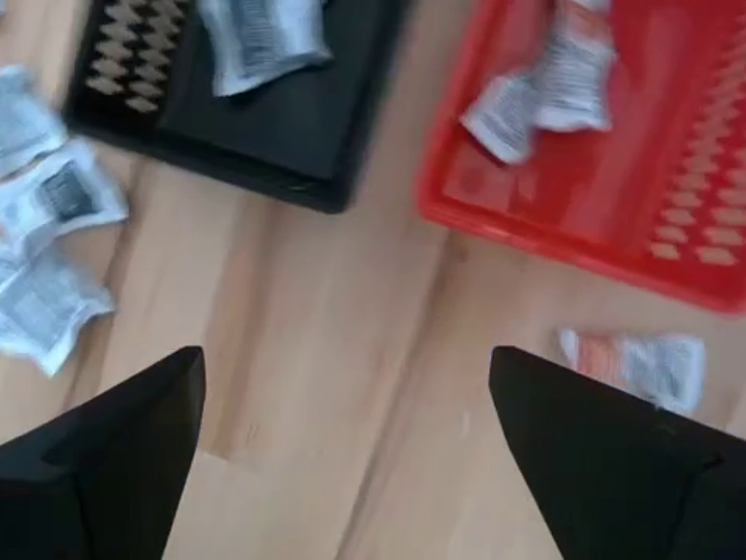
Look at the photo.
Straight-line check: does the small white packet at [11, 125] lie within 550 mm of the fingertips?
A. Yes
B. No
A.

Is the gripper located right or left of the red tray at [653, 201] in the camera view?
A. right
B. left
B.

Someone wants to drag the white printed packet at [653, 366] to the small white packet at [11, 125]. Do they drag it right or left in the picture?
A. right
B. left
B.

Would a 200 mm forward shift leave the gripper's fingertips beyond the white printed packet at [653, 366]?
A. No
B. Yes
B.

